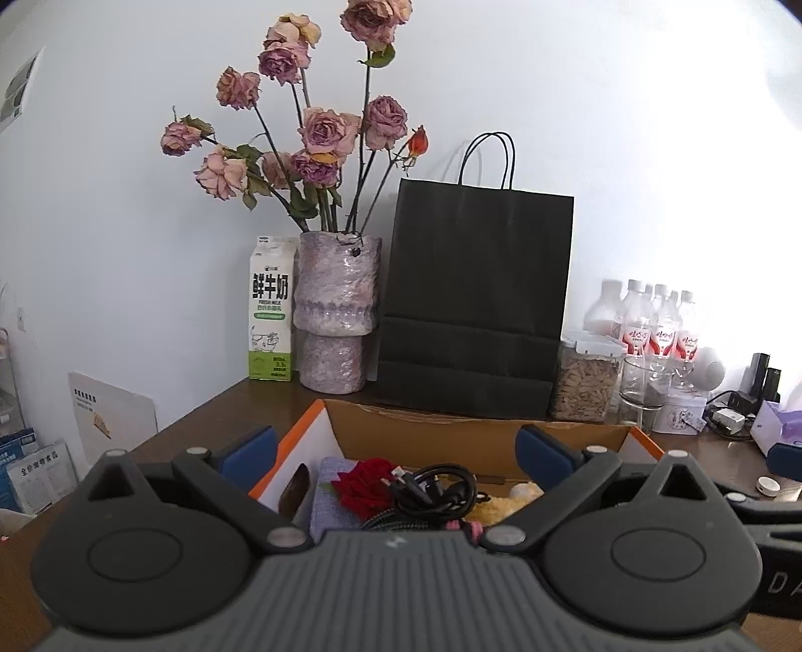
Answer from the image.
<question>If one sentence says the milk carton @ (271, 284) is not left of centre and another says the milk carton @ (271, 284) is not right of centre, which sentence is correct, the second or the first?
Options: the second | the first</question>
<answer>the second</answer>
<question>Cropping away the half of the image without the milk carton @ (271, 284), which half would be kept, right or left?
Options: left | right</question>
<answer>left</answer>
